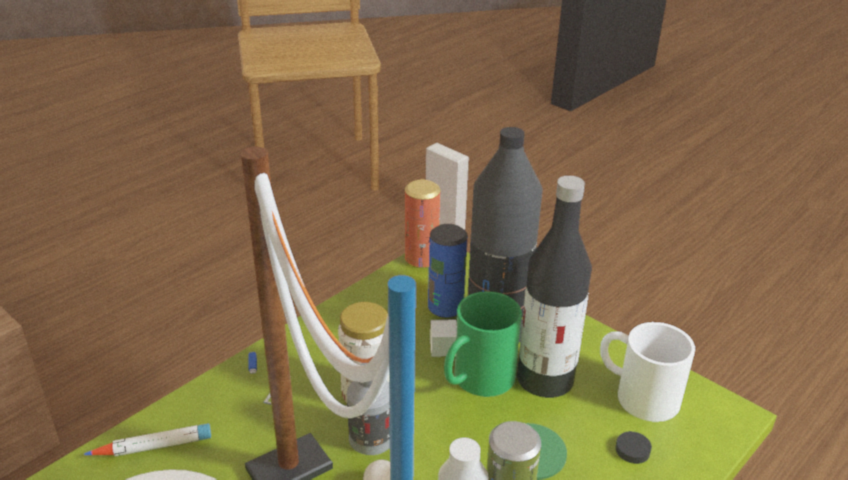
Of the block near <442, 336> and point <348, 94>, which lies nearer to the camera? Answer: block near <442, 336>
how far the bottle near <555, 300> from the mug near <484, 349>
Use feet. Digits only. Answer: 0.4
is the bottle near <555, 300> nearer to camera compared to point <396, 248> Answer: yes
Give me the range from the camera to the mug near <484, 349>. Use feet. Digits only. Answer: 3.4
From this vantage point, how far off is point <812, 279>? Use feet. Digits only. Answer: 8.4
camera to point <406, 229> distance pls
Use feet. Digits only. Answer: 4.3
Point <574, 342> is how far from the block near <442, 336>? Use feet. Digits only. Answer: 0.6
